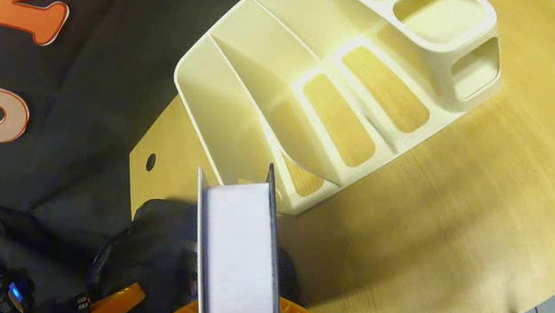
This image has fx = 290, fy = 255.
How far apart are the table located at (457,232) and the book located at (237,278) in real space, point to point?
Answer: Roughly 254 mm.
Between point (199,16) and the bookshelf located at (351,66), what's the distance?
Answer: Roughly 341 mm.
What's the range from the camera to the bookshelf located at (351,66)?
Answer: Roughly 406 mm.
Who is nearer to the camera, the table located at (457,232) or point (199,16)?
Answer: The table located at (457,232).
What is the depth value of the book located at (237,278)?
Answer: Roughly 108 mm.
Quick one: depth of point (278,42)?
Answer: Roughly 382 mm.
Camera-to-point (188,156) range?
Answer: Roughly 599 mm.
